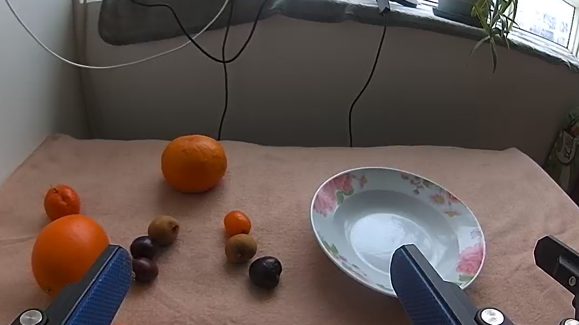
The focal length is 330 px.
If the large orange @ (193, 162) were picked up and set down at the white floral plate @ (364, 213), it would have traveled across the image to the right.
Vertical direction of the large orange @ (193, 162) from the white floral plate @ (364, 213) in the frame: up
